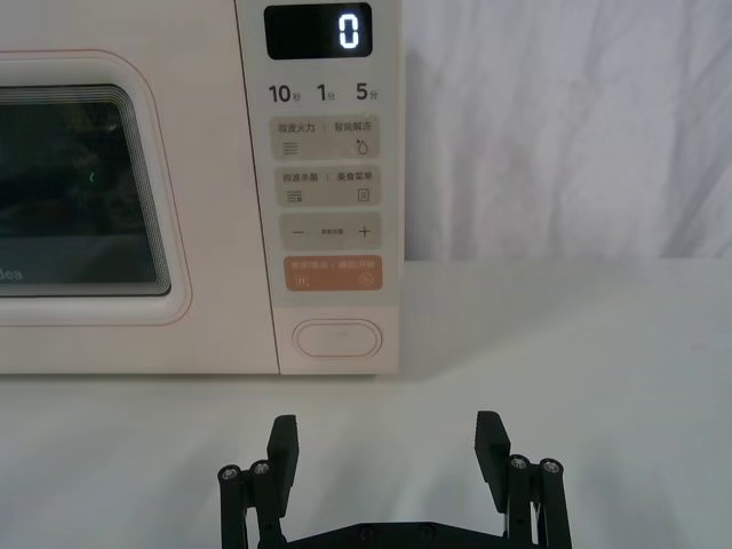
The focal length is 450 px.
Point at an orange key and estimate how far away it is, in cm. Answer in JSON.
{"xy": [333, 275], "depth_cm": 27.5}
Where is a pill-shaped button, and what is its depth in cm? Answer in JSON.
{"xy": [337, 340], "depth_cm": 29.5}
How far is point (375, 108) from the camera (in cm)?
23.6
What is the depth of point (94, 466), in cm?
25.3
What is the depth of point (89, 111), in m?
0.245
